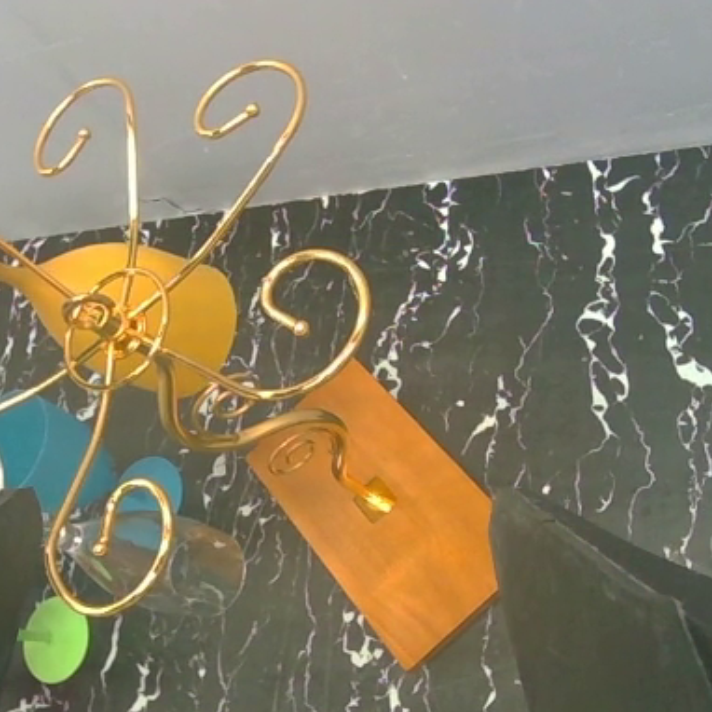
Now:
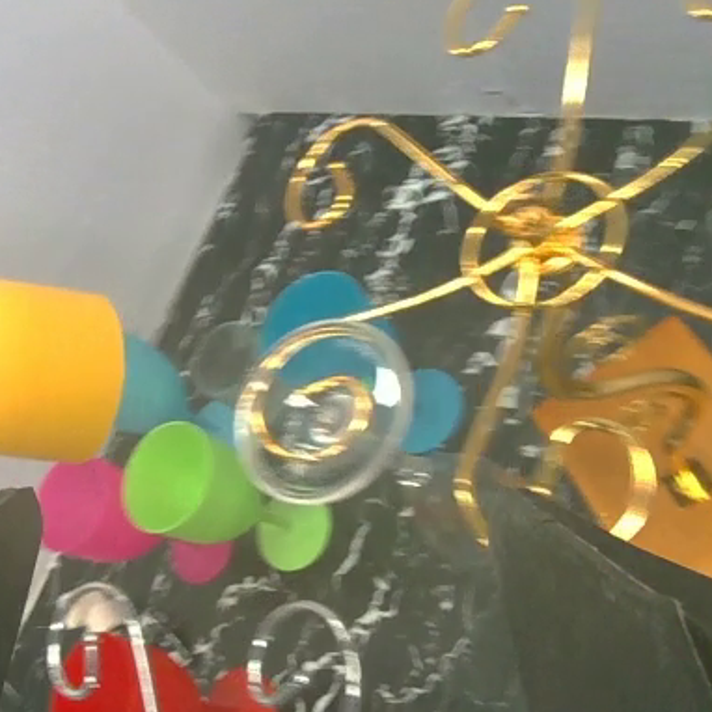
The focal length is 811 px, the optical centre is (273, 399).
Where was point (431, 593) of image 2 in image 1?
[187, 665]
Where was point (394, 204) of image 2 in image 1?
hidden
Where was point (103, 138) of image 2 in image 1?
out of view
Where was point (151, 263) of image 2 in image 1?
out of view
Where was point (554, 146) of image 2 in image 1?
[218, 237]
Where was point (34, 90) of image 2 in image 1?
out of view
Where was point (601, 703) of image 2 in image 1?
on the gripper
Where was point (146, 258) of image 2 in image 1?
out of view
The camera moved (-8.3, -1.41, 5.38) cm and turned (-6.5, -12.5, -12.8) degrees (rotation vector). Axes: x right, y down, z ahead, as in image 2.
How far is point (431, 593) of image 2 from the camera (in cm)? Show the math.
Match in image 1: (187, 665)
Lens distortion: small
Corrected for the turn = (187, 665) rotated by (6.5, 12.5, 12.8) degrees = (318, 560)
Parallax in x = 318 - 431 = -113 px
Pixels from centre = 318 - 273 = 45 px
Depth = (focal length * move right - pixels from centre * move ahead) / parallax = (811 * (-8.3) - 45 * 5.38) / (-113) = (-6731.3 - 242.1) / (-113) = -6973.4 / (-113) = 61.7 cm
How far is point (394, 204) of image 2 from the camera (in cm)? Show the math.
Match in image 1: hidden, so can't triangulate
Depth ≈ 77.3 cm
